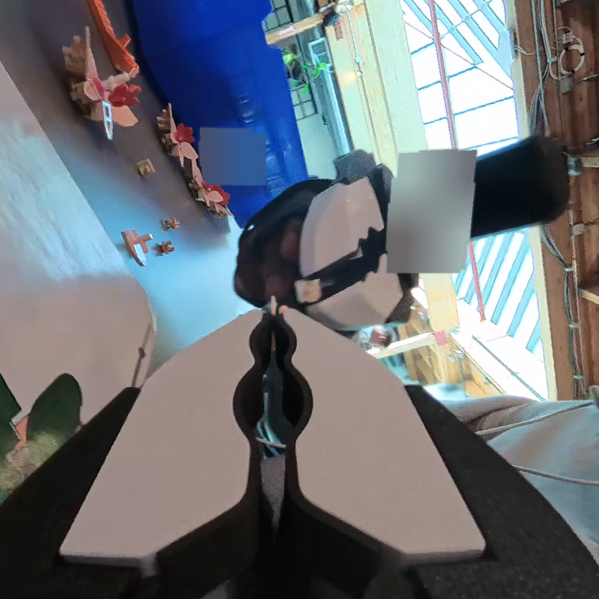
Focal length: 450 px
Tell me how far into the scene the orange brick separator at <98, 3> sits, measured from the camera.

The orange brick separator at <98, 3> sits 11.5 inches from the camera.

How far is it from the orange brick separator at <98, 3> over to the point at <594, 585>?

The straight-line distance between the orange brick separator at <98, 3> and the point at <594, 585> is 14.2 inches.

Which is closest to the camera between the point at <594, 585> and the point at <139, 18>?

Weighing the point at <594, 585> against the point at <139, 18> for camera distance, the nearer is the point at <594, 585>.

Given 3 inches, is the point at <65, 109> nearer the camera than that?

No

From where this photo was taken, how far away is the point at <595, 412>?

From where the picture was taken, the point at <595, 412> is about 12.9 inches away.

